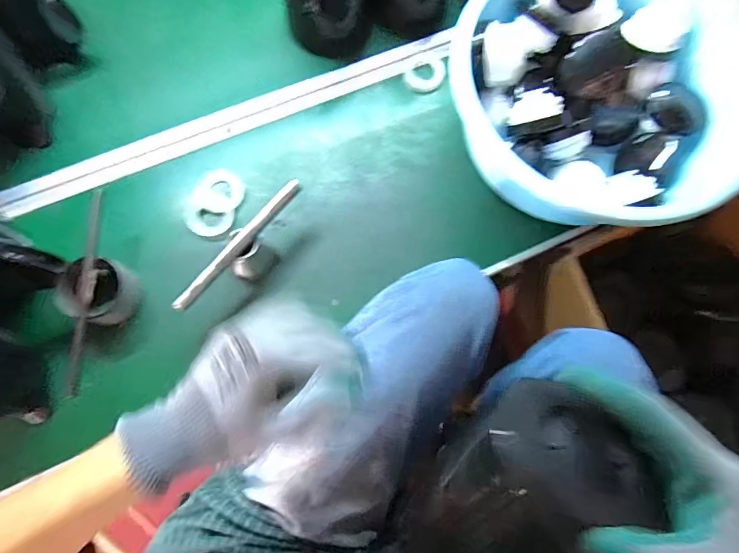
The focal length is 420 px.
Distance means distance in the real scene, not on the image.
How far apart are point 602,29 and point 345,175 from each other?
0.39m

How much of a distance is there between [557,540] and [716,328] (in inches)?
26.46

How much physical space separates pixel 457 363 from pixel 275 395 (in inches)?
7.60

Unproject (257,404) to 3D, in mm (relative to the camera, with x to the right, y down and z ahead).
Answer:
(-72, 82, 267)

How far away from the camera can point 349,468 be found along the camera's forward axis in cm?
40.0

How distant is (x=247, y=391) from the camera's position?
265 mm

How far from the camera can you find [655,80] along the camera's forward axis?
1.858 ft

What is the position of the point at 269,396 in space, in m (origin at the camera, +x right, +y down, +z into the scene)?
(-0.065, 0.078, 0.270)

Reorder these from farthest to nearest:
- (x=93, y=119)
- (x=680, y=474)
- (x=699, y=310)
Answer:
(x=699, y=310) → (x=93, y=119) → (x=680, y=474)

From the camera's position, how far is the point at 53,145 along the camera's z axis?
0.61m

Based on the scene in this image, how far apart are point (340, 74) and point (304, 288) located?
0.33 m

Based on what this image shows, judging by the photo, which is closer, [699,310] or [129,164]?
[129,164]

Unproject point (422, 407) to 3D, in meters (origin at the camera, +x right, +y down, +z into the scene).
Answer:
(0.052, 0.128, 0.405)

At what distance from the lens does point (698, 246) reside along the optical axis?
735mm

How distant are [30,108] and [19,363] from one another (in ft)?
1.15

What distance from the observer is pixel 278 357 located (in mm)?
278

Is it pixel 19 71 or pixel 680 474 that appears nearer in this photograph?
pixel 680 474

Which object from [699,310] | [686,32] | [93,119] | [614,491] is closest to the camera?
[614,491]

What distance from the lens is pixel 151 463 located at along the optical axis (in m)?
0.27

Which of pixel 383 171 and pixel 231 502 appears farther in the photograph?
pixel 383 171

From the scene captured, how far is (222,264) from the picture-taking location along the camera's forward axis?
48.6 cm

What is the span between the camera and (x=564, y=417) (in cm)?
28.8

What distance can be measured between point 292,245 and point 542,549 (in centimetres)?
42.5
